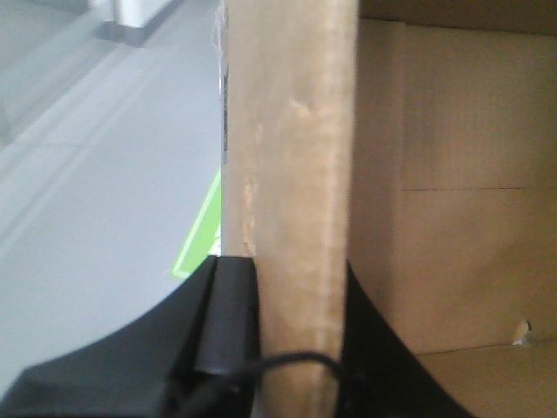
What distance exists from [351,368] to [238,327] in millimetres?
26

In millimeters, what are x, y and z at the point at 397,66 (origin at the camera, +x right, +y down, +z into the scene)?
(100, -95, 333)

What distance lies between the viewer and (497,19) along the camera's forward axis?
1.066ft

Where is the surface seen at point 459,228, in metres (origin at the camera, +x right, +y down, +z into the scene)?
(0.152, 0.031, 0.342)

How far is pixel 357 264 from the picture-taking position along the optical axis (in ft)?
1.07

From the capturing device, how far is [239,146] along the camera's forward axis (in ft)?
0.50

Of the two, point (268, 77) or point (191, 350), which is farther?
point (268, 77)

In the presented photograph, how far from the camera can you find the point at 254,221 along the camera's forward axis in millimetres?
116

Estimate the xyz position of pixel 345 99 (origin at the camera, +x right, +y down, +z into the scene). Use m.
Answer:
(0.013, -0.016, 0.074)

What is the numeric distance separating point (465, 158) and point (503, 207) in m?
0.05

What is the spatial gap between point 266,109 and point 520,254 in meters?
0.33

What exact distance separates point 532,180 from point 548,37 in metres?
0.12

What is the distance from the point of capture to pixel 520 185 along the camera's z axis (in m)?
0.36

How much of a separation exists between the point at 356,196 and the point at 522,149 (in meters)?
0.15

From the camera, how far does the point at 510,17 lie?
0.32 metres

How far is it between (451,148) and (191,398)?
1.070 ft

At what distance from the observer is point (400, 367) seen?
71 mm

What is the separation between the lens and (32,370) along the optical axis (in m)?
0.06

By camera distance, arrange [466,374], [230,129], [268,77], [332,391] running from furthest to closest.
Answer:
[466,374] → [230,129] → [268,77] → [332,391]

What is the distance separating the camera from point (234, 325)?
0.09 m

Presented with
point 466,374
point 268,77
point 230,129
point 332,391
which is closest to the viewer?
point 332,391

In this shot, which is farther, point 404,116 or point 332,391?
point 404,116
